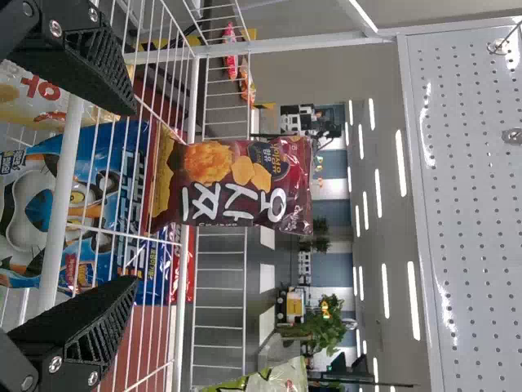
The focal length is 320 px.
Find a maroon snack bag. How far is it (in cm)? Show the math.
Position in the image: (240, 183)
Edges: (156, 185), (308, 185)
Apparent size = 308 - 156 = 152 px
True size: about 21.8 cm
Distance from the camera = focal length * true size / apparent size = 320 * 21.8 / 152 = 45.9 cm
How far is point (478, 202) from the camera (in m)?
0.444
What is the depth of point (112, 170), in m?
0.465
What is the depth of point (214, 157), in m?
0.416
